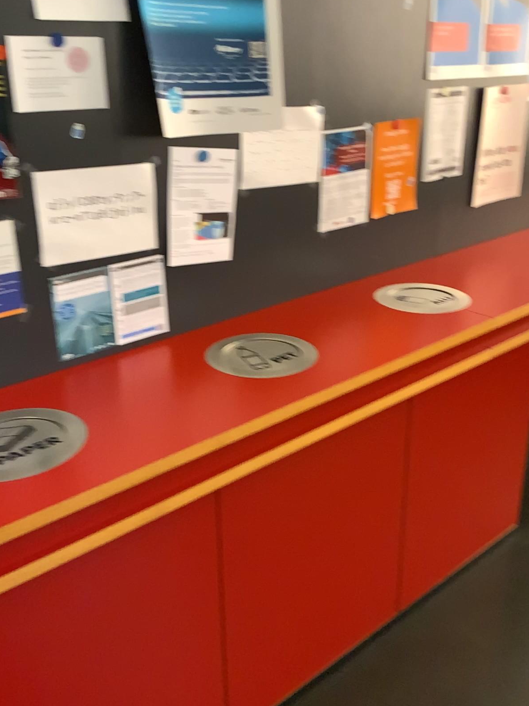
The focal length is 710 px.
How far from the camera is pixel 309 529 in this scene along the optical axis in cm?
173

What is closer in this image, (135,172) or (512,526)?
(135,172)

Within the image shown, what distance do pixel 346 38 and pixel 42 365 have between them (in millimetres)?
1228

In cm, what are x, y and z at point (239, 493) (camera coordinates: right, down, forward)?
(-5, 30, 152)

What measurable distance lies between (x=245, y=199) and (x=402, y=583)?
120cm

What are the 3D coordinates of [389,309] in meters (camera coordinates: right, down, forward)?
(0.36, -0.13, 2.06)

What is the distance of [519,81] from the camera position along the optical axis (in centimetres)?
254

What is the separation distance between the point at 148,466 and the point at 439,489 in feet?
3.50

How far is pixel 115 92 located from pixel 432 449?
1.25 metres

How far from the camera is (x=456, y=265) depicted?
2435 mm

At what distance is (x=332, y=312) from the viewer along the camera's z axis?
6.77 feet

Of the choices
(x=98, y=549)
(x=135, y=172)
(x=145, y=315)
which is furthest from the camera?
(x=145, y=315)

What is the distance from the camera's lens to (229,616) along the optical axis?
5.36ft

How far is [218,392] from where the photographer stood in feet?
5.24

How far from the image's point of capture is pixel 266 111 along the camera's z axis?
6.03ft

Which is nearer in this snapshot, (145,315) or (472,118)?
(145,315)

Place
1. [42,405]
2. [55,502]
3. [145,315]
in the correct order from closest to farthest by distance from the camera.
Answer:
[55,502], [42,405], [145,315]

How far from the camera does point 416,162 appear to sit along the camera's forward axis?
7.72ft

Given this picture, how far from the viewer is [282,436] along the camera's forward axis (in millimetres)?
1548

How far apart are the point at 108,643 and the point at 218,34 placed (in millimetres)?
1383

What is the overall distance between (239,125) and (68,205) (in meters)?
0.50

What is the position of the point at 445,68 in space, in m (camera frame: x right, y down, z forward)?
(0.60, -0.94, 2.30)

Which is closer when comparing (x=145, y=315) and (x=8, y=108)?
(x=8, y=108)
